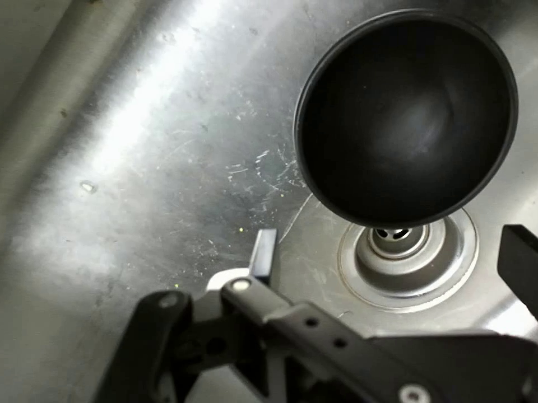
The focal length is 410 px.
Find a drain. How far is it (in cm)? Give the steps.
Position in the image: (404, 266)
Endpoints: (340, 273), (476, 254)
Size in pixels = sqrt((476 - 340)**2 + (273 - 254)**2) = 137 px
Real size ~ 11.7 cm
Distance from the camera = focal length * real size / size in pixels = 410 * 11.7 / 137 = 35.0 cm
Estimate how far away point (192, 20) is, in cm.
24.3
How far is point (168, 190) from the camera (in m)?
0.290
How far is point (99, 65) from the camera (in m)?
0.243
